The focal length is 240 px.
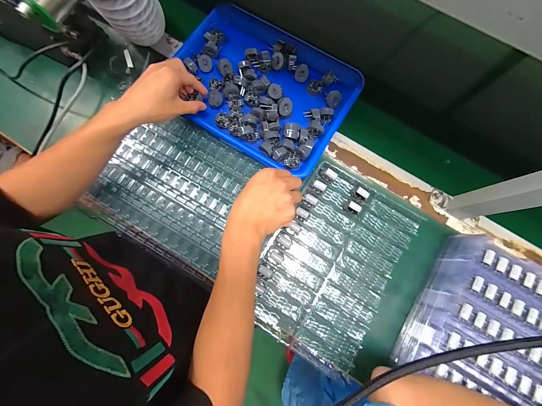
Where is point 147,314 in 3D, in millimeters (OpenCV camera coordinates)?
(-149, 134, 291)

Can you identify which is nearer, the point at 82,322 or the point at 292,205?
the point at 82,322

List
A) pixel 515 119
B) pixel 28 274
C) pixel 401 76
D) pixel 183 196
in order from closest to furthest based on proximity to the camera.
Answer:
pixel 28 274 < pixel 183 196 < pixel 515 119 < pixel 401 76

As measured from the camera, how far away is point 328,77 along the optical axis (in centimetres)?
45.2

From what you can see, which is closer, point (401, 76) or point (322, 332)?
point (322, 332)

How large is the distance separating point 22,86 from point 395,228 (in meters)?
0.755

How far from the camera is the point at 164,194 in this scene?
0.418m

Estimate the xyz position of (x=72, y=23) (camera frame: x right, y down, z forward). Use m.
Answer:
(-0.357, -0.323, 0.435)

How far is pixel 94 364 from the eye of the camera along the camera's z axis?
7.76 inches

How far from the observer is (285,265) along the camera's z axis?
40.3 cm

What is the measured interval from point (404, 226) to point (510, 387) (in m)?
0.239

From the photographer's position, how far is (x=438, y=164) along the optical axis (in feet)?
1.493

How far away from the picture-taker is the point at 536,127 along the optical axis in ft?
1.600

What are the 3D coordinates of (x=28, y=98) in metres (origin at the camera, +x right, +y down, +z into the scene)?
(-0.474, -0.205, 0.473)

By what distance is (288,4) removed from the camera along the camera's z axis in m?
1.056

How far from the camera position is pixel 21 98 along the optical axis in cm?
47.4

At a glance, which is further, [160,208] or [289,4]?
[289,4]

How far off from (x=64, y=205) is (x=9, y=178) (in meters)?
0.068

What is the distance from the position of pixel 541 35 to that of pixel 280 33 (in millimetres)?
390

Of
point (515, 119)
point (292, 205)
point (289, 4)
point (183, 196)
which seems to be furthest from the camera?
point (289, 4)

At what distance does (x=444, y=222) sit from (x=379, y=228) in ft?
0.382

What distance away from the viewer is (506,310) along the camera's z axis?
1.100ft

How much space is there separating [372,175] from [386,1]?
0.418 metres
